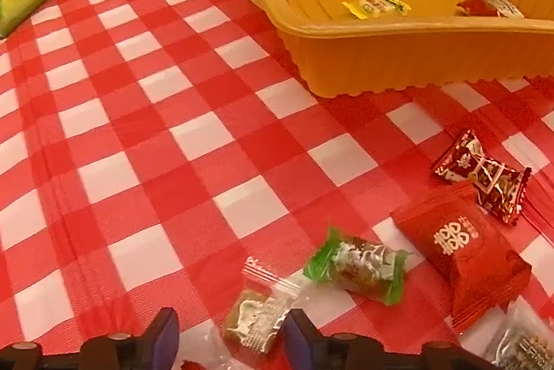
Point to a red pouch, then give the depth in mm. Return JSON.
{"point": [462, 257], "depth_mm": 159}
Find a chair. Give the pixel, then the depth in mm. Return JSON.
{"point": null, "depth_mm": null}
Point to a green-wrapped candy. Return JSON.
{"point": [357, 267]}
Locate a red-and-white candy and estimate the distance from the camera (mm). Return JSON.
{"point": [483, 176], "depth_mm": 193}
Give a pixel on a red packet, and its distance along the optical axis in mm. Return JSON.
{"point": [487, 6], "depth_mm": 261}
